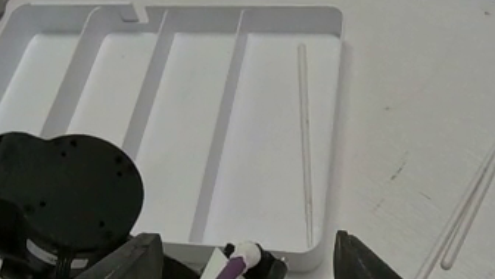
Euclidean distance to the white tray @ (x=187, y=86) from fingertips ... 44.5 cm.
